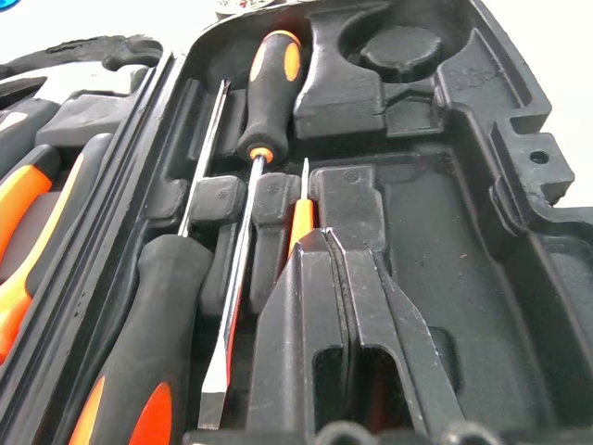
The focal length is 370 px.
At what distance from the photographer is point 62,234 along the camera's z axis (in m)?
0.126

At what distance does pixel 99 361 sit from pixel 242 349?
0.130 ft

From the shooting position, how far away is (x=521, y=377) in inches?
3.58

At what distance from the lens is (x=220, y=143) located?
154 mm

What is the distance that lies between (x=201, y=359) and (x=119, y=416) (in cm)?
2.4

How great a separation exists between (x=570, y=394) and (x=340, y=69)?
13.4 cm

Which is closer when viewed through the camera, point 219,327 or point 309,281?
point 309,281

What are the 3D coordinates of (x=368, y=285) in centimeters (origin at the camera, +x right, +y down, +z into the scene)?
(1.4, 1.1, 6.9)

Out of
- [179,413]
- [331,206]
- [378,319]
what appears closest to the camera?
[378,319]

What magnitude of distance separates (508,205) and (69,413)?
12.9cm

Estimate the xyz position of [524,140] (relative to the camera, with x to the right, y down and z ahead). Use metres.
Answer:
(0.068, -0.025, 0.107)

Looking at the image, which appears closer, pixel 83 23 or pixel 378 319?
pixel 378 319

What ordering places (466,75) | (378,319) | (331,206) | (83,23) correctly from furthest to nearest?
1. (83,23)
2. (466,75)
3. (331,206)
4. (378,319)

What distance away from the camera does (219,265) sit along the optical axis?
0.114m

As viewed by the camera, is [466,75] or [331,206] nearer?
[331,206]

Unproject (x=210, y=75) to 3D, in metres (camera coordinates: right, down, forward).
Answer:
(-0.043, -0.076, 0.185)

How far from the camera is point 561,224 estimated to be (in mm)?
90

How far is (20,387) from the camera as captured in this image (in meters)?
0.095

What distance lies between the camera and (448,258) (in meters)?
0.114

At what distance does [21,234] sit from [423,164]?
6.17 inches

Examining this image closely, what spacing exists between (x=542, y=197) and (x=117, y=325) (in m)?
0.123

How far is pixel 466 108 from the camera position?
0.126 metres

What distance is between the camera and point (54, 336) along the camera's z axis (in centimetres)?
10.2
